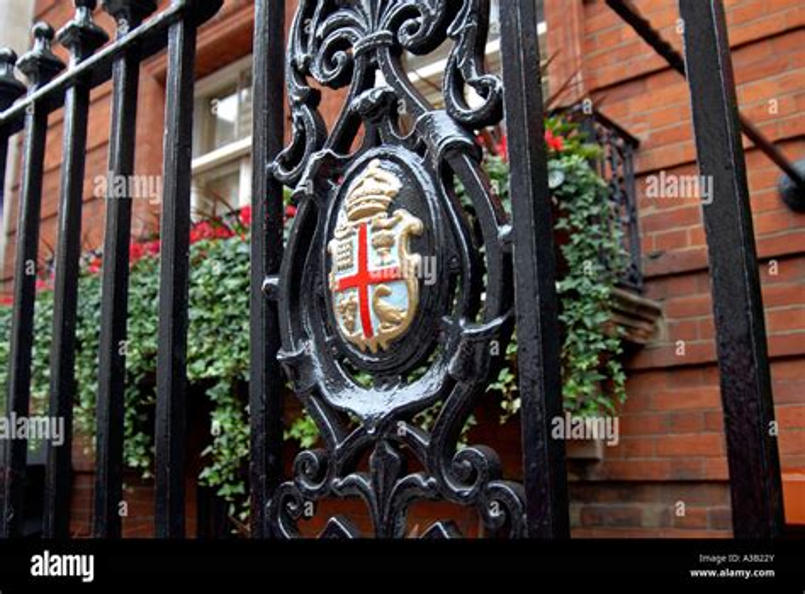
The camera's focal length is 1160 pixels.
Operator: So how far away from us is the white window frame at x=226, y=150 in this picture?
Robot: It's 4.8 meters away.
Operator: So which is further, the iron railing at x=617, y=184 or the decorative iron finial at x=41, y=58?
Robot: The iron railing, it's more distant.
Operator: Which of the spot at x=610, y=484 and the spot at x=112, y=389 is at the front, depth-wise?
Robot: The spot at x=112, y=389, it seems.
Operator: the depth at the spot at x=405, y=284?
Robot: The camera is 1.7 meters from the spot at x=405, y=284.
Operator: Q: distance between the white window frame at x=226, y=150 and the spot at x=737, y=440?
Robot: Close to 3.6 meters.
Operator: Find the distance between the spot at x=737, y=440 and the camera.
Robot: Its depth is about 1.5 meters.
